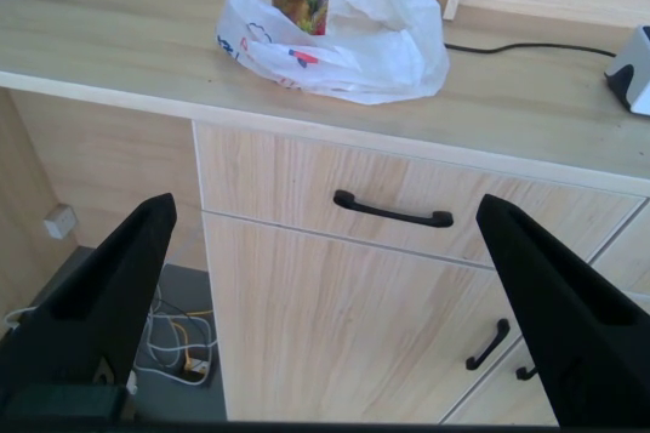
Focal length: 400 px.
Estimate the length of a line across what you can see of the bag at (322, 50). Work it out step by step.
Physical size: about 24.3 cm
Endpoints: (226, 50), (445, 50)
Size in pixels = 445 - 226 = 219 px
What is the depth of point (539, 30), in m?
0.657
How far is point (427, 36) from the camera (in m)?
0.425
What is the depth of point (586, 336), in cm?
8.1
